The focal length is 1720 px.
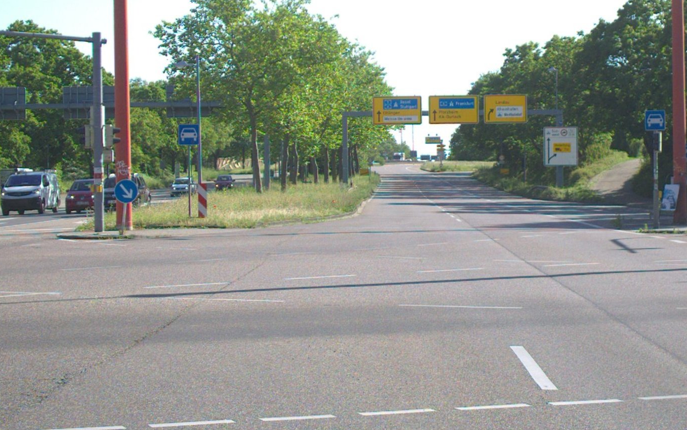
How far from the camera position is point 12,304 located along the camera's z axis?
2054 cm

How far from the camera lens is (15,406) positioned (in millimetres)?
11791

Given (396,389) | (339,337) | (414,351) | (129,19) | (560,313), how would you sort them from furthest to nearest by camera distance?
(129,19)
(560,313)
(339,337)
(414,351)
(396,389)

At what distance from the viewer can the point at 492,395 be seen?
1239 cm

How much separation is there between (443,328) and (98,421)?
7050 millimetres

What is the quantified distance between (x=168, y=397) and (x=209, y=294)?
10085mm

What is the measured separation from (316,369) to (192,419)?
278cm

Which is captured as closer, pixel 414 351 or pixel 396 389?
pixel 396 389

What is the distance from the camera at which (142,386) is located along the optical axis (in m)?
12.8

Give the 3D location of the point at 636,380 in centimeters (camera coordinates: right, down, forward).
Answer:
(225, 126, 1321)

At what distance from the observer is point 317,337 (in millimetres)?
16434

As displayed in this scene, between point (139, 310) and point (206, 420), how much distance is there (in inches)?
338

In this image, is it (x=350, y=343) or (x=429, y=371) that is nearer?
(x=429, y=371)

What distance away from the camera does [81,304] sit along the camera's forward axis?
20282mm

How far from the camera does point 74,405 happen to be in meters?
11.8

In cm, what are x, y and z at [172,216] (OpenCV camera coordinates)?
(-492, 6, 4973)

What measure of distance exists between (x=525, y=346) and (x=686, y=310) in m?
4.54

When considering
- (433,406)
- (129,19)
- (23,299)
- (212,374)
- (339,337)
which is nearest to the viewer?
(433,406)

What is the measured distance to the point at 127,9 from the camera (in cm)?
4816

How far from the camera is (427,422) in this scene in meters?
11.1

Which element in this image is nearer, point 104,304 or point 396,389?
point 396,389

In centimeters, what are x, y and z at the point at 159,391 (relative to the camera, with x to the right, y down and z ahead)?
(-133, 126, 1242)

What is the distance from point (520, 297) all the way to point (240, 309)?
3.95 metres
